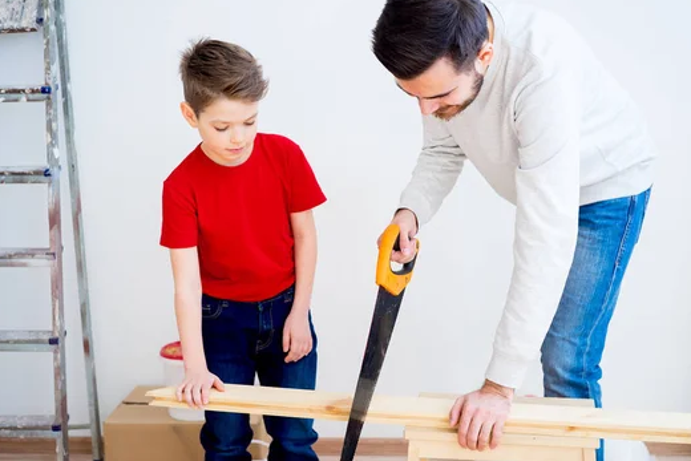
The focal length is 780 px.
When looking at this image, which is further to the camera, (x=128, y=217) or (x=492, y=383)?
(x=128, y=217)

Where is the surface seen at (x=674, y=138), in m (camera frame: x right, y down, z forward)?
(1.04, -0.29, 2.44)

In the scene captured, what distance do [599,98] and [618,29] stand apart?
1027 mm

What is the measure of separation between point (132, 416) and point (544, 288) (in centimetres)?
148

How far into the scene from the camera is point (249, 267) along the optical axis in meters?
1.71

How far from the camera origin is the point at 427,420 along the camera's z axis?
1368mm

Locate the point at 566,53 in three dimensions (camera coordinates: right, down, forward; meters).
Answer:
(0.38, -0.31, 1.35)

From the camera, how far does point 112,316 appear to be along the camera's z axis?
2.59 m

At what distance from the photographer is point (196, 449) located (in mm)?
2274

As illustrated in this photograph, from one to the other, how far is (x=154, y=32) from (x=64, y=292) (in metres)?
0.91

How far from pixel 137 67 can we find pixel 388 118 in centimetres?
81

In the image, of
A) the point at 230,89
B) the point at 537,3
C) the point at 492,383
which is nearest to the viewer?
the point at 492,383

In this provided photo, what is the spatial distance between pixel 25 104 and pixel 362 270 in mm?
1209

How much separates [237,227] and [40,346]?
85 centimetres

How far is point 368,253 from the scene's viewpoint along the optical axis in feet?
8.27

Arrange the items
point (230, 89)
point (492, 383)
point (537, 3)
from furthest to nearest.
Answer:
point (537, 3)
point (230, 89)
point (492, 383)

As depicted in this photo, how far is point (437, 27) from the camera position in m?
1.20

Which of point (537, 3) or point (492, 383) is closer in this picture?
point (492, 383)

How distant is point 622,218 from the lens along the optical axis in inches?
60.3

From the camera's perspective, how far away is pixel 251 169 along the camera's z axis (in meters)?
1.72

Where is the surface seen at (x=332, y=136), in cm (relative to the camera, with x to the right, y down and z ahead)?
(-4, -30, 247)

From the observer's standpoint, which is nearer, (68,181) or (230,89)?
(230,89)

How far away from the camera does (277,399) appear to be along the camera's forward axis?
144 cm
